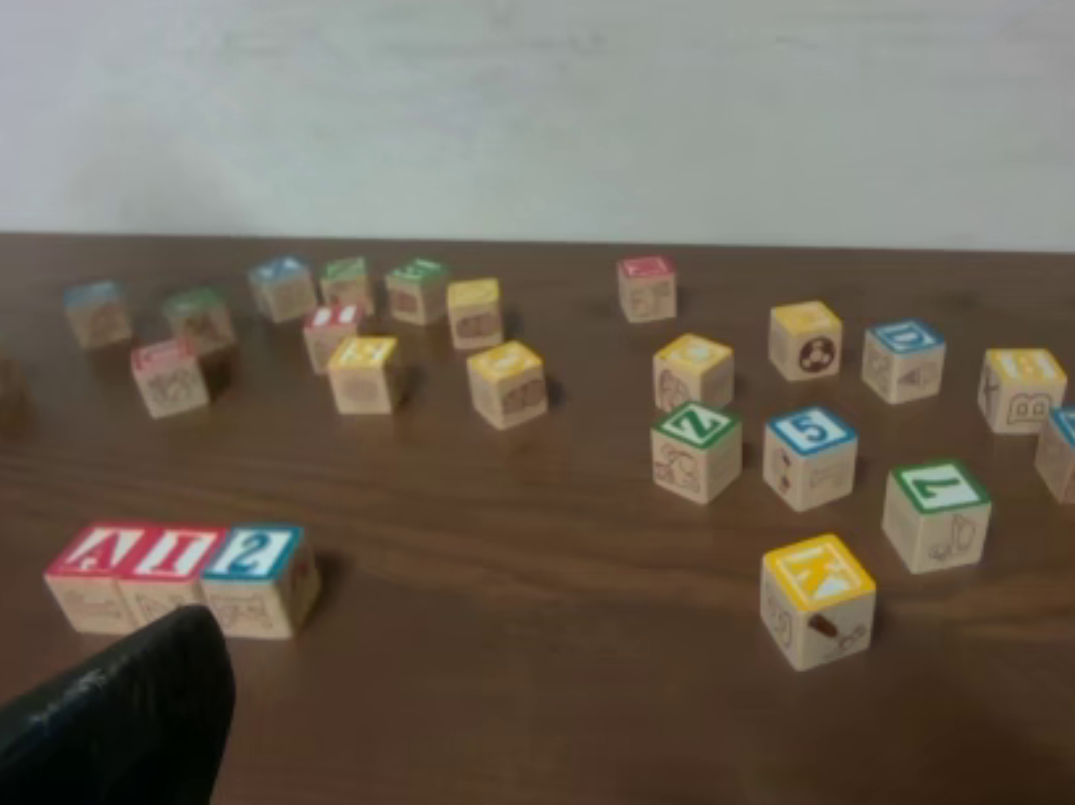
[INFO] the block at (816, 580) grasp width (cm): 4.3
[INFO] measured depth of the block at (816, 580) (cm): 29.5
